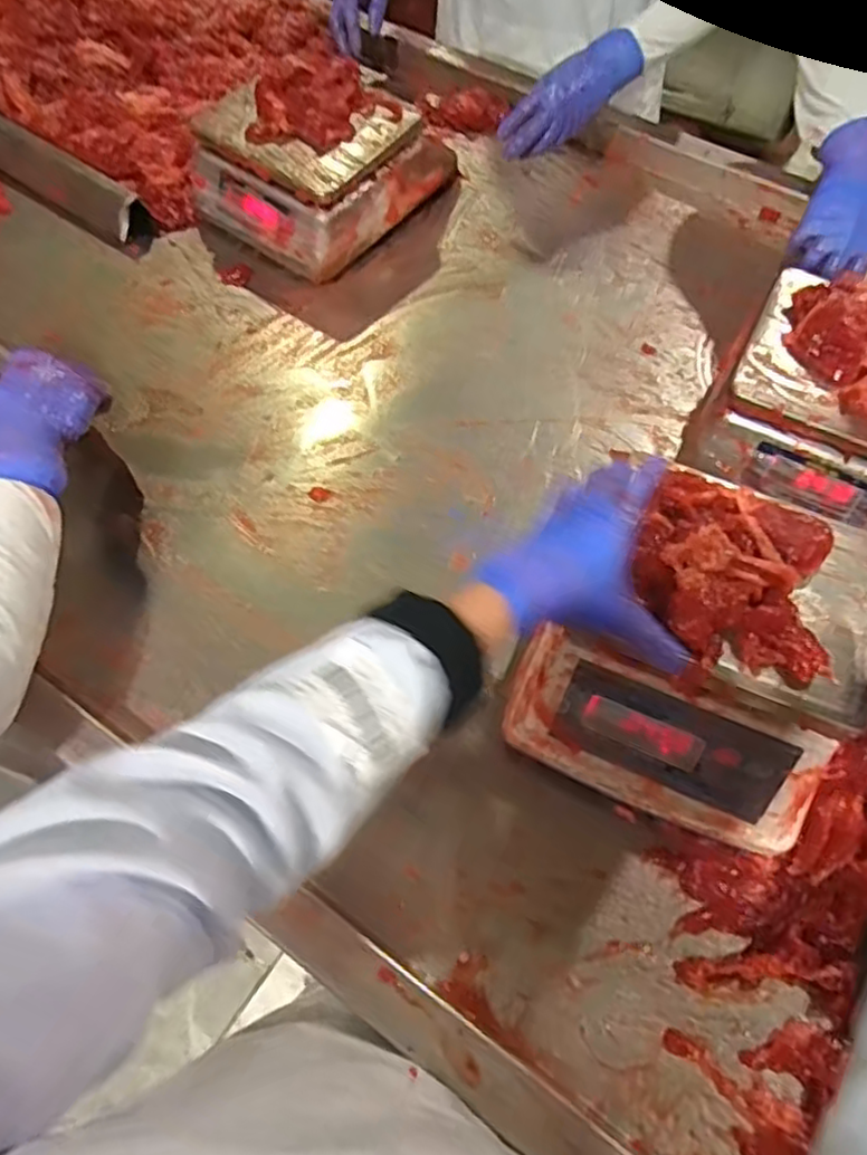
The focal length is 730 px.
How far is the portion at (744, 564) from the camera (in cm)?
50.5
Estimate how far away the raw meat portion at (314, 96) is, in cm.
84.0
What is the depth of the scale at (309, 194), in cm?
90.8
